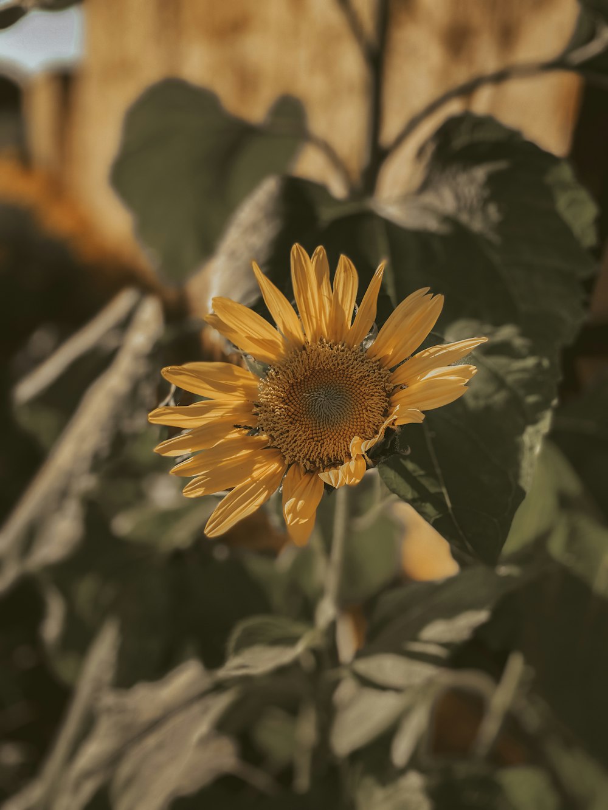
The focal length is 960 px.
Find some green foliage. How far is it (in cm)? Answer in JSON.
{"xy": [196, 168], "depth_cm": 62.6}
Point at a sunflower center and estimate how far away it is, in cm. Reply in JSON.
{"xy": [323, 403], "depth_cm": 39.1}
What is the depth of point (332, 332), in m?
0.392
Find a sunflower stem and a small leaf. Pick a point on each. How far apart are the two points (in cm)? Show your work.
Sunflower stem: at (334, 562), depth ~ 47.9 cm
Small leaf: at (437, 609), depth ~ 48.4 cm
Difference in the image plane ~ 5.8 cm
Depth difference = 48.4 - 47.9 = 0.5 cm
Total distance = sqrt(difference in the image plane**2 + depth difference**2) = sqrt(5.8**2 + 0.5**2) = 5.8 cm
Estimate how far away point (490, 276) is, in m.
0.458
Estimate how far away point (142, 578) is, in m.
0.686
